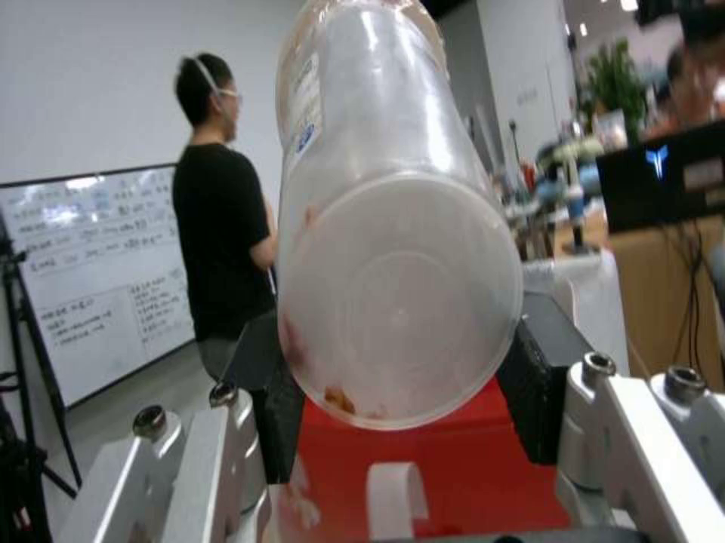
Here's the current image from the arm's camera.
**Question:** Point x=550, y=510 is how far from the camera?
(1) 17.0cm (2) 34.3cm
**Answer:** (1)

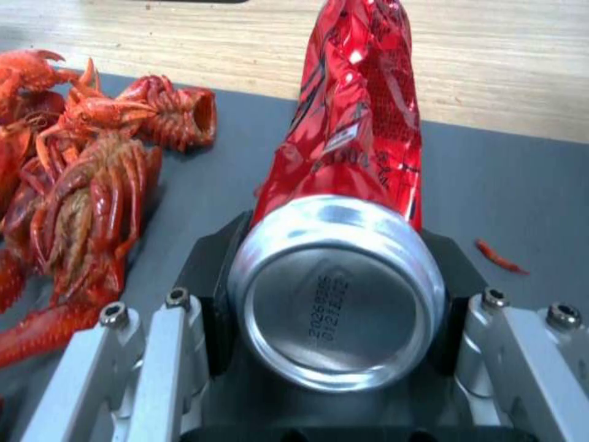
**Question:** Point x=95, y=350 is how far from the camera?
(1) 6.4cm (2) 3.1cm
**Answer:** (1)

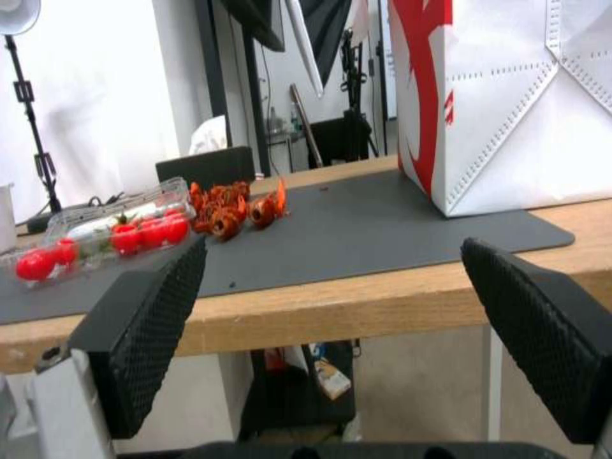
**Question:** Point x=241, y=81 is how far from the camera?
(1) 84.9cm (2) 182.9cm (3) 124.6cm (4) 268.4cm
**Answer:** (3)

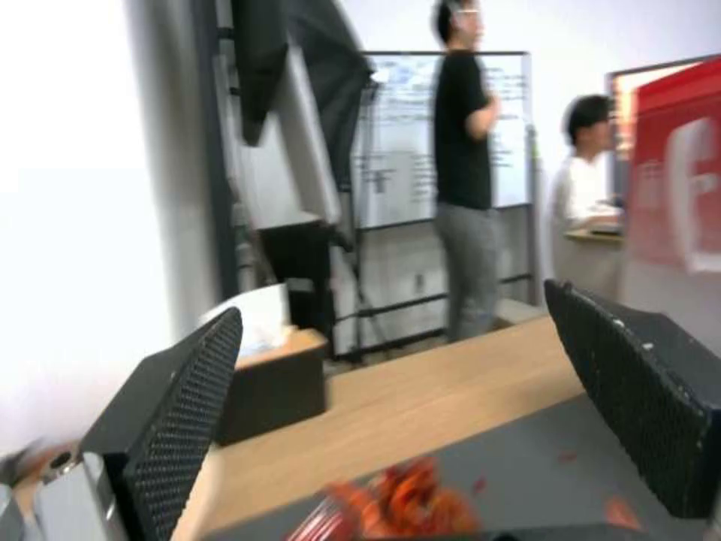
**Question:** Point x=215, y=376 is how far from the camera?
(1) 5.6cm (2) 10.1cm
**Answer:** (2)

